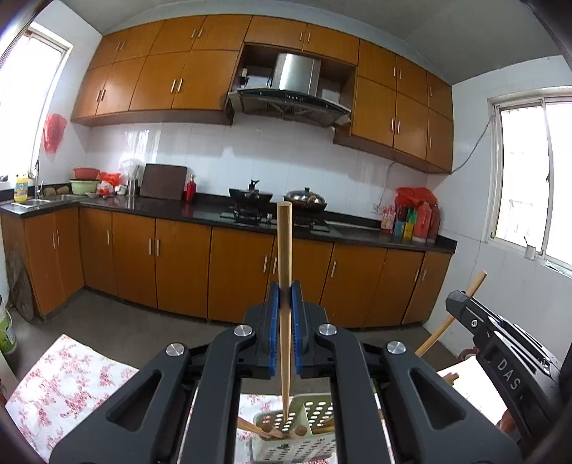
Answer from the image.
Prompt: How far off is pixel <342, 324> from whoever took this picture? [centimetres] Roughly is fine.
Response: 151 cm

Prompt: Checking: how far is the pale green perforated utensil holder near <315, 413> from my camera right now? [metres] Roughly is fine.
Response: 0.22 m

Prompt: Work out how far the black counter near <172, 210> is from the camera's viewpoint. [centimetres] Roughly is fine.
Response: 133 cm

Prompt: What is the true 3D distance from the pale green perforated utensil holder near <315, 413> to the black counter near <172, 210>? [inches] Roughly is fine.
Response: 56 in

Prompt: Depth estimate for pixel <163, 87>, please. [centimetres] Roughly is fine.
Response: 118 cm

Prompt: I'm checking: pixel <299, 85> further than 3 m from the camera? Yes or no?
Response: no

